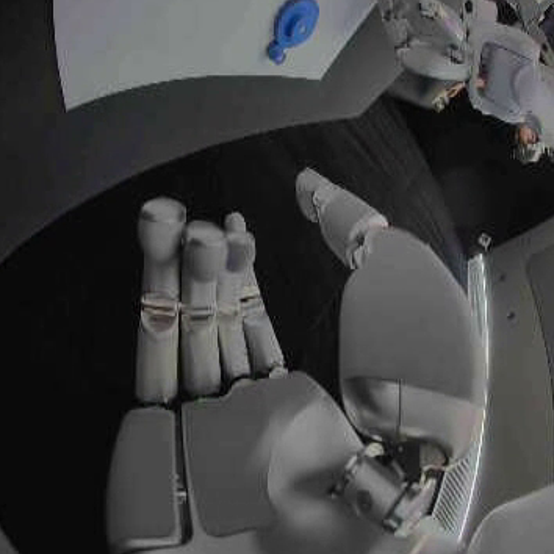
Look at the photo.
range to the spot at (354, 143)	32in
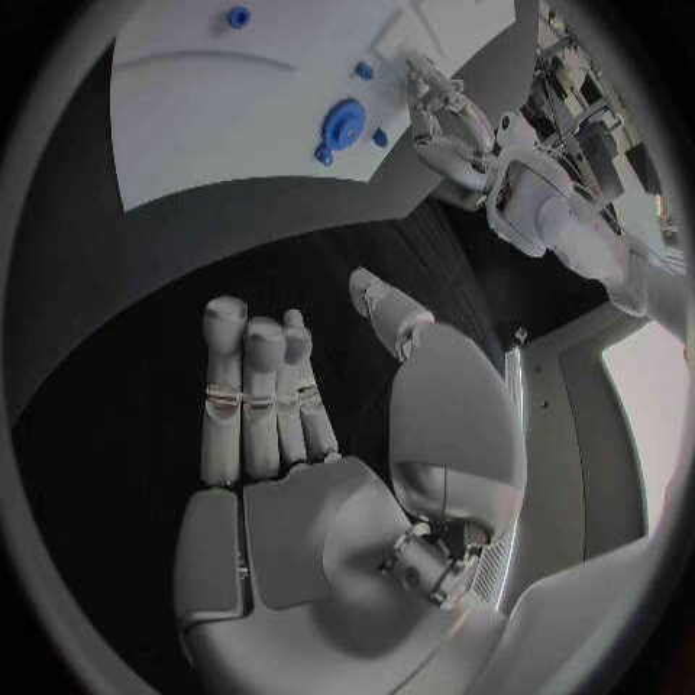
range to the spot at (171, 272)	7in
